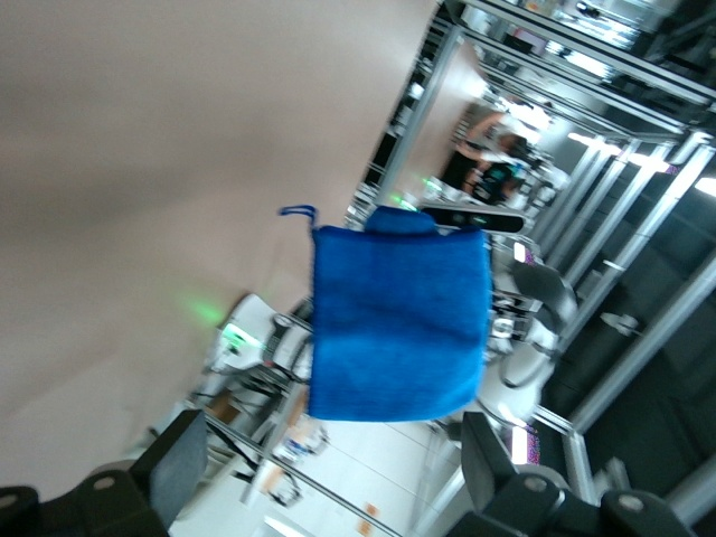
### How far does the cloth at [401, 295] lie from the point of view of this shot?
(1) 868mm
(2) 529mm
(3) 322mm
(3) 322mm

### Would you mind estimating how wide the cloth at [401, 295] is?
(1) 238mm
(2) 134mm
(2) 134mm

